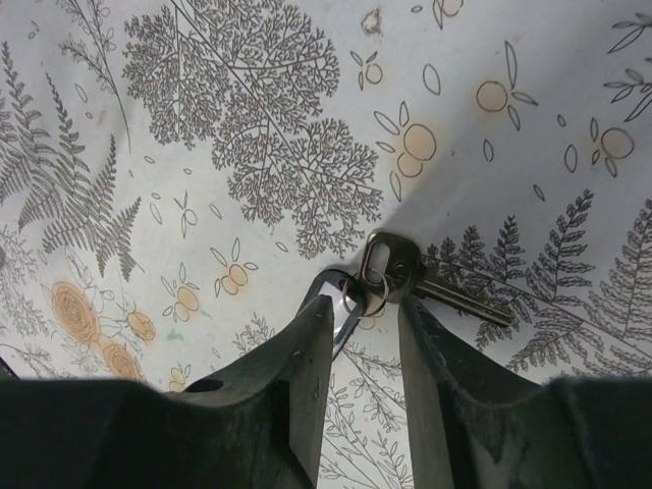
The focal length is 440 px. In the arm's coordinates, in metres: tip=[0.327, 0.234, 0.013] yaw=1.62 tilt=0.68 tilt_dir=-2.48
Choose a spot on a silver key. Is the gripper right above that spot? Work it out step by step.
Silver key: at (410, 277)
Going straight down, the gripper lands at: (374, 295)
Offset right in the picture ≈ 0.013 m
Offset up in the picture ≈ 0.009 m
Picture right, in the arm's axes = (cos(yaw), sin(yaw)) = (cos(1.62), sin(1.62)) = (-0.049, 0.999)
Picture up, in the arm's axes = (-sin(yaw), cos(yaw)) = (-0.999, -0.049)
Move = offset right × picture right + offset up × picture up = 0.013 × (-0.049, 0.999) + 0.009 × (-0.999, -0.049) = (-0.010, 0.013) m
Goal = tip + move = (0.327, 0.234) + (-0.010, 0.013) = (0.317, 0.247) m
Length of the move = √((-0.010)² + 0.013²) = 0.016 m
Lined up (within 0.02 m)? 0.016 < 0.02, so yes
